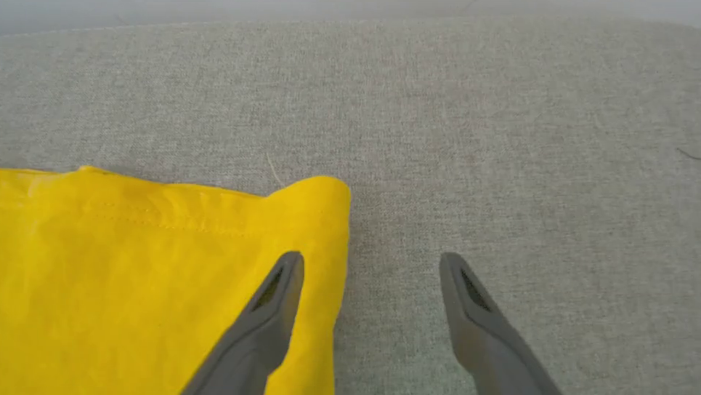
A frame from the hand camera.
How far away from the viewer does the point at 654,198 sit in centimetres? Close to 15.3cm.
Need depth of the point at 176,41 from the camera. (Unit: centimetres) I'd say 19.9cm.
Is the point at 277,97 at less than 10cm from the camera? True or false? false
Give an estimate of the distance between the point at 335,126 and the point at 346,68. (Unit: centimetres) Roughly 3.8cm in a straight line.
What's the camera depth reading for the point at 124,326 in centimetres? I'd estimate 12.8cm.
Roughly how much farther back than the point at 149,311 is the point at 335,126 in centimetres? 3.8cm more distance.
Find the distance between the point at 277,97 and the point at 149,311. (Unit: centimetres) Looks like 10.7cm.
